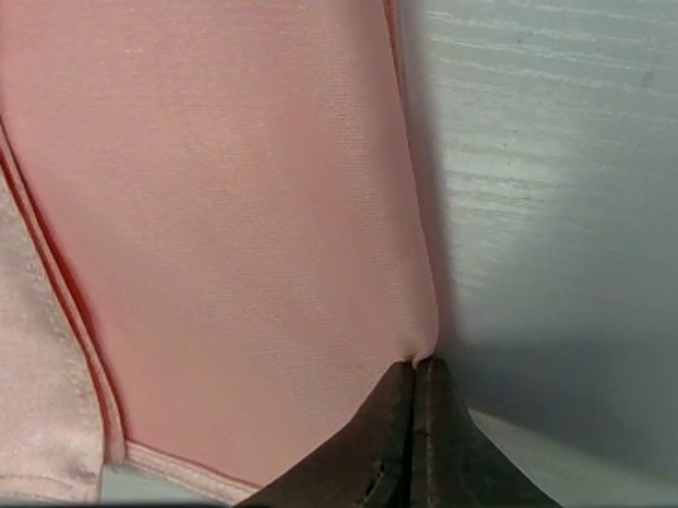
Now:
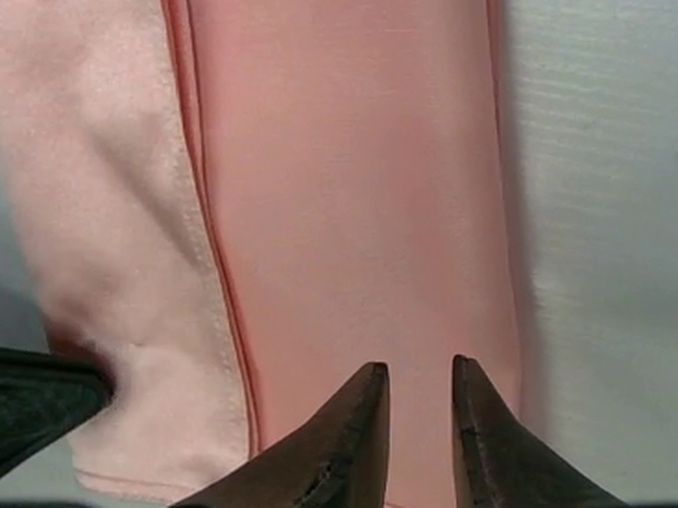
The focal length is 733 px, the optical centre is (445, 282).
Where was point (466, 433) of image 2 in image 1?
on the gripper
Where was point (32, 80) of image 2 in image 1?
out of view
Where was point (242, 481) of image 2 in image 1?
on the gripper
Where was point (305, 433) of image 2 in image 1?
on the gripper
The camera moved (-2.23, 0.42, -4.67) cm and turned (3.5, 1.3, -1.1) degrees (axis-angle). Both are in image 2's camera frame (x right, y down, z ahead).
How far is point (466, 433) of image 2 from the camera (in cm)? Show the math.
Same point in image 1: it moves with the camera, so can't triangulate
Depth by eye ≈ 10.2 cm
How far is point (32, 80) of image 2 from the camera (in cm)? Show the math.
Same point in image 1: out of view, so can't triangulate
Depth by eye ≈ 21.6 cm
